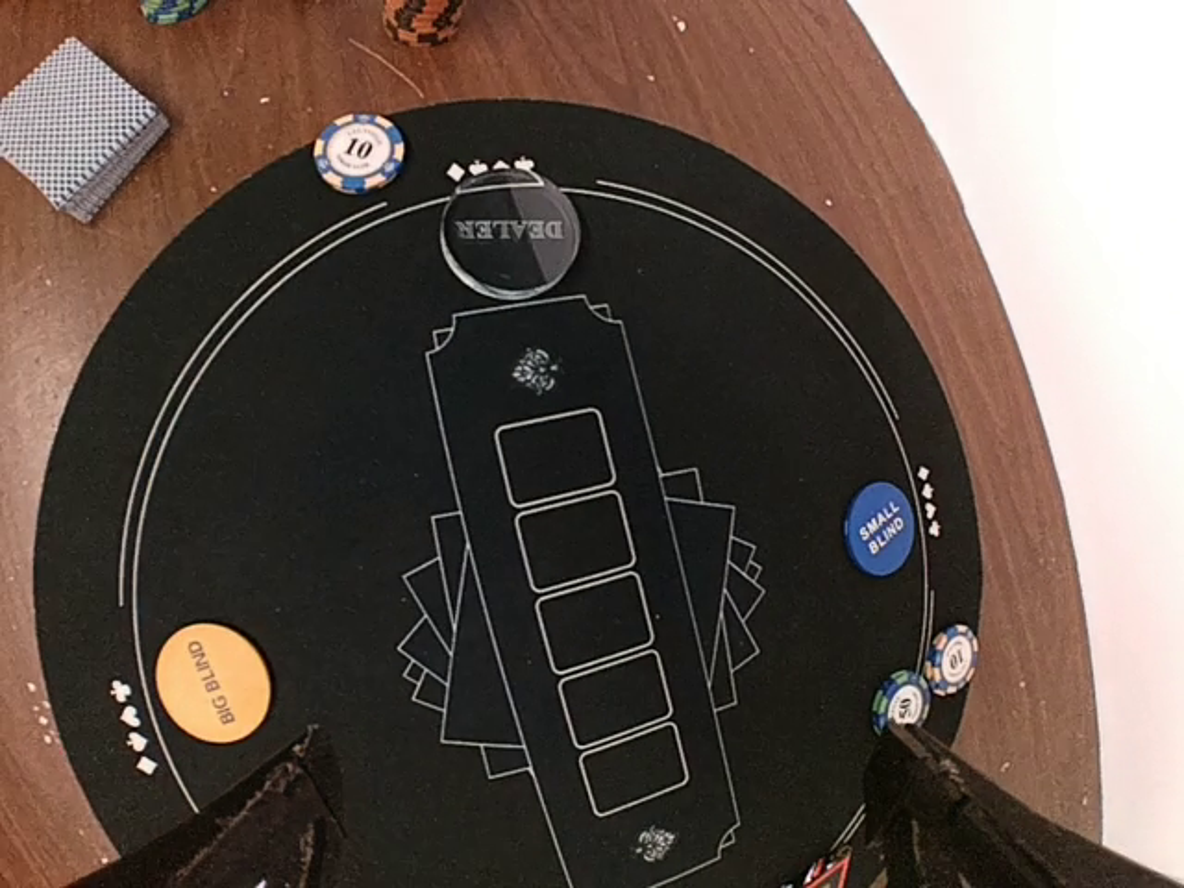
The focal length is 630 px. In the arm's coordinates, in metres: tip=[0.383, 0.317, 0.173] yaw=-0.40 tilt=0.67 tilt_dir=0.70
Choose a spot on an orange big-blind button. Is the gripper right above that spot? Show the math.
Orange big-blind button: pixel (211, 678)
Spot straight below the gripper: (478, 642)
Error right in the picture ≈ -0.108 m
Error up in the picture ≈ -0.016 m
Picture right, in the arm's axes = (cos(yaw), sin(yaw)) = (cos(-0.40), sin(-0.40)) = (0.921, -0.389)
Picture up, in the arm's axes = (-sin(yaw), cos(yaw)) = (0.389, 0.921)
Move = error right × picture right + error up × picture up = -0.108 × (0.921, -0.389) + (-0.016) × (0.389, 0.921) = (-0.106, 0.027) m
Target = tip + move = (0.383, 0.317) + (-0.106, 0.027) = (0.277, 0.344) m
Distance to move = √((-0.106)² + 0.027²) = 0.109 m
Lined up (within 0.02 m)? 0.109 ≥ 0.02, so no
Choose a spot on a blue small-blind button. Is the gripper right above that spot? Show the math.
Blue small-blind button: pixel (881, 526)
Spot straight below the gripper: (478, 642)
Error right in the picture ≈ 0.203 m
Error up in the picture ≈ 0.042 m
Picture right, in the arm's axes = (cos(yaw), sin(yaw)) = (cos(-0.40), sin(-0.40)) = (0.921, -0.389)
Picture up, in the arm's axes = (-sin(yaw), cos(yaw)) = (0.389, 0.921)
Move = error right × picture right + error up × picture up = 0.203 × (0.921, -0.389) + 0.042 × (0.389, 0.921) = (0.203, -0.040) m
Target = tip + move = (0.383, 0.317) + (0.203, -0.040) = (0.586, 0.277) m
Distance to move = √(0.203² + (-0.040)²) = 0.207 m
Lined up (within 0.02 m)? 0.207 ≥ 0.02, so no
